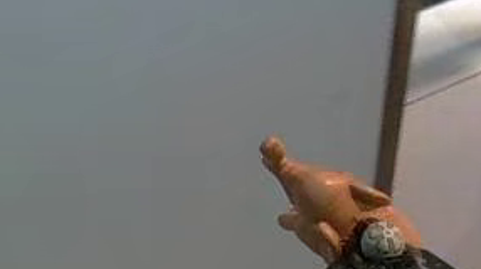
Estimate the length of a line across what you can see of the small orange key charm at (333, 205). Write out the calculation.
Real size ~ 1.4 cm
Endpoints: (311, 247), (351, 175)
Apparent size = sqrt((351 - 311)**2 + (247 - 175)**2) = 82 px
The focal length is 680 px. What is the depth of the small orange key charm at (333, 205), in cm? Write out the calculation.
Distance from the camera = focal length * real size / apparent size = 680 * 1.4 / 82 = 11.6 cm
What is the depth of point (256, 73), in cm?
42.4
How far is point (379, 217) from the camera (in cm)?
10.8
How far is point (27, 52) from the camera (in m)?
0.33
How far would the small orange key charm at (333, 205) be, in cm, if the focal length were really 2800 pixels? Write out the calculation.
Distance from the camera = focal length * real size / apparent size = 2800 * 1.4 / 82 = 47.8 cm
